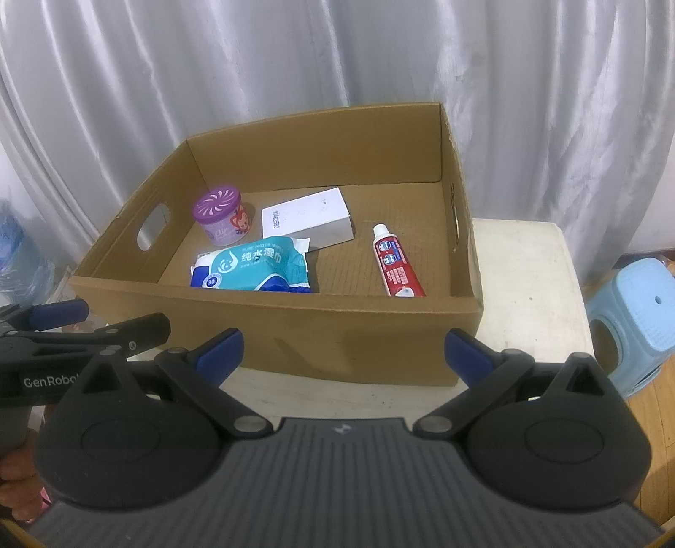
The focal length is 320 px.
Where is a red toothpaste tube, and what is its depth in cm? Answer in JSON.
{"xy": [396, 269], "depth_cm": 27.8}
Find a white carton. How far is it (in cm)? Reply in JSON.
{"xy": [306, 219], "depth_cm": 30.8}
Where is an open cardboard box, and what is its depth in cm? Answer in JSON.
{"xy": [321, 332], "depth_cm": 17.3}
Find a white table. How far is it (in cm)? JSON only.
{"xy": [527, 274], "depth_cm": 28.5}
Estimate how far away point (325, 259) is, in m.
0.341
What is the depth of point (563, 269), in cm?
27.8
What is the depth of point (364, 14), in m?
0.327
